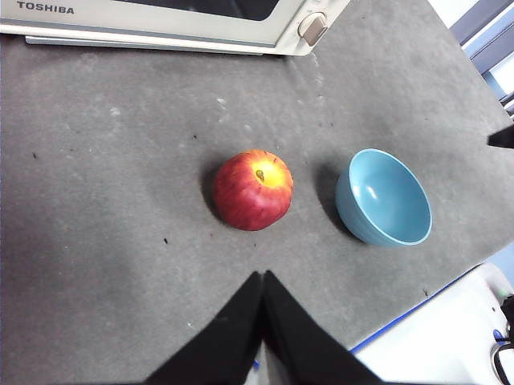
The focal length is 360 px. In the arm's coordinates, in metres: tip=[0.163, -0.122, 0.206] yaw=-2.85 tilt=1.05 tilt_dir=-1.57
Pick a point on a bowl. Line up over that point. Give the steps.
Bowl: at (384, 196)
Where the gripper would land: (145, 375)
Gap right in the picture ≈ 0.261 m
Gap up in the picture ≈ 0.222 m
Picture right, in the arm's axes = (cos(yaw), sin(yaw)) = (cos(-2.85), sin(-2.85)) = (-0.958, -0.287)
Picture up, in the arm's axes = (-sin(yaw), cos(yaw)) = (0.287, -0.958)
Move = gap right * picture right + gap up * picture up = 0.261 * (-0.958, -0.287) + 0.222 * (0.287, -0.958) = (-0.186, -0.288) m
Goal = tip + move = (0.163, -0.122) + (-0.186, -0.288) = (-0.023, -0.410) m
Length of the move = sqrt((-0.186)^2 + (-0.288)^2) = 0.343 m
Lined up to begin with (within 0.02 m)? 0.343 >= 0.02, so no
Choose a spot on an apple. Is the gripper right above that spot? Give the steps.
Apple: at (252, 191)
Where the gripper would land: (145, 375)
Gap right in the picture ≈ 0.053 m
Gap up in the picture ≈ 0.138 m
Picture right, in the arm's axes = (cos(yaw), sin(yaw)) = (cos(-2.85), sin(-2.85)) = (-0.958, -0.287)
Picture up, in the arm's axes = (-sin(yaw), cos(yaw)) = (0.287, -0.958)
Move = gap right * picture right + gap up * picture up = 0.053 * (-0.958, -0.287) + 0.138 * (0.287, -0.958) = (-0.011, -0.147) m
Goal = tip + move = (0.163, -0.122) + (-0.011, -0.147) = (0.152, -0.269) m
Length of the move = sqrt((-0.011)^2 + (-0.147)^2) = 0.147 m
Lined up (within 0.02 m)? 0.147 >= 0.02, so no
